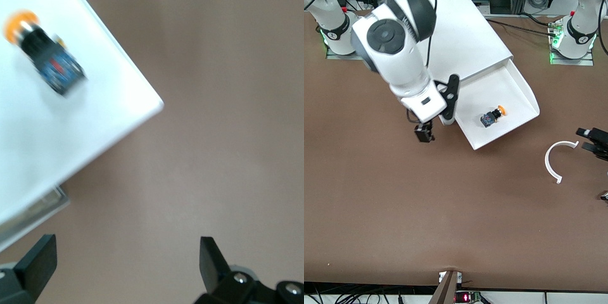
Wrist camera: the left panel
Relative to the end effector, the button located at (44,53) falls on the left.
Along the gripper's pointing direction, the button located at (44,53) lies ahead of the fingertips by 9 cm.
